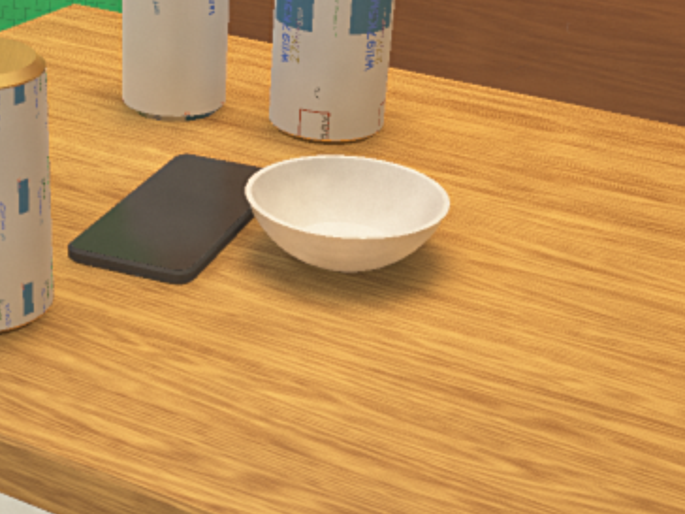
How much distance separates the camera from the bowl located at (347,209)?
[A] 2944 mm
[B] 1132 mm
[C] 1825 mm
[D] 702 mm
[D] 702 mm
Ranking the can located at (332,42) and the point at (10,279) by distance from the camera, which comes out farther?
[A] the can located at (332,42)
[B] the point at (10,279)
[A] the can located at (332,42)
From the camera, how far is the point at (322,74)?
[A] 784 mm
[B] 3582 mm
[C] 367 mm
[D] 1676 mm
[A] 784 mm
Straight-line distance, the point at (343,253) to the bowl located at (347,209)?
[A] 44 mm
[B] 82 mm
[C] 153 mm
[B] 82 mm
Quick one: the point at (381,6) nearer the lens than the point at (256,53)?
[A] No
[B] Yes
[B] Yes
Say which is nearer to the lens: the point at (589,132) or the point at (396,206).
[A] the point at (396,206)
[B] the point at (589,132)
[A] the point at (396,206)
